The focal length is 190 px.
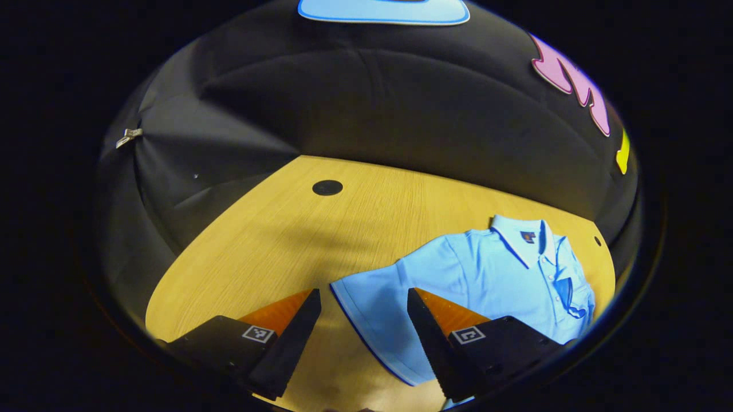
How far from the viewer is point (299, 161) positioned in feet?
1.271

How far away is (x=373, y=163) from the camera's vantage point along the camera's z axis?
1.280 feet

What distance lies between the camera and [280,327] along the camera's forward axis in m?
0.079

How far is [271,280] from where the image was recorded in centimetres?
15.2

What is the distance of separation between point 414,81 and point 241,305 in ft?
1.279

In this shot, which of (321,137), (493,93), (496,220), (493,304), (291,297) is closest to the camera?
(291,297)

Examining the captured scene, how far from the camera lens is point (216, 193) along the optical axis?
356 millimetres

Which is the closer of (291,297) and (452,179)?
(291,297)

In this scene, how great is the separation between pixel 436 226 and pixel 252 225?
0.260 meters

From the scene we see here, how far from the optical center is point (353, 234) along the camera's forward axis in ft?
0.746

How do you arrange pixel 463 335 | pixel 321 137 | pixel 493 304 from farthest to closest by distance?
pixel 321 137 → pixel 493 304 → pixel 463 335

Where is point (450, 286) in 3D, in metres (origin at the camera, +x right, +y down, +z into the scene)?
(0.095, 0.097, 0.172)

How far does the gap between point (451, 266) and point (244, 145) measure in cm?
48.0

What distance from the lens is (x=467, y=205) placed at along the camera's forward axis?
0.991 ft

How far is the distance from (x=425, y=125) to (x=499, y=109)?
144mm

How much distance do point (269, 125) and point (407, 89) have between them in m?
0.294

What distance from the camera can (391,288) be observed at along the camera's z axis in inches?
6.65

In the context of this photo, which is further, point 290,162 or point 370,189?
point 290,162

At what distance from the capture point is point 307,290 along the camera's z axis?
0.141 metres

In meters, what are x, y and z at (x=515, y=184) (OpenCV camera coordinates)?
(0.342, -0.067, 0.314)

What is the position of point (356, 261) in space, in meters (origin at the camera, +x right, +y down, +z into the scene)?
(-0.011, 0.065, 0.196)

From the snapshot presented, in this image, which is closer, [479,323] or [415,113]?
[479,323]

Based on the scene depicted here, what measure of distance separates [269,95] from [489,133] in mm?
421
